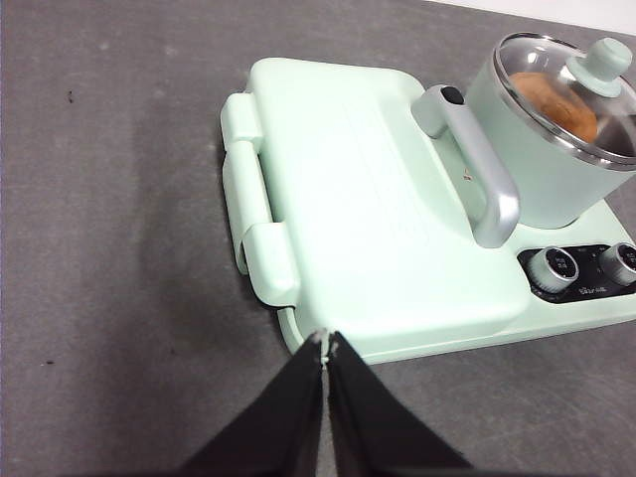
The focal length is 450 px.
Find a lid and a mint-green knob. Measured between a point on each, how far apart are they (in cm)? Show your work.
Lid: at (570, 93), depth ~ 37.8 cm
Mint-green knob: at (597, 70), depth ~ 35.1 cm
Gap in the image plane ~ 1.2 cm
Depth gap = 37.8 - 35.1 = 2.7 cm
Distance = sqrt(gap in the image plane**2 + depth gap**2) = sqrt(1.2**2 + 2.7**2) = 3.0 cm
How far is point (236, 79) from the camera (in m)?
0.489
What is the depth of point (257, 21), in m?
0.564
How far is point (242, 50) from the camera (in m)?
0.521
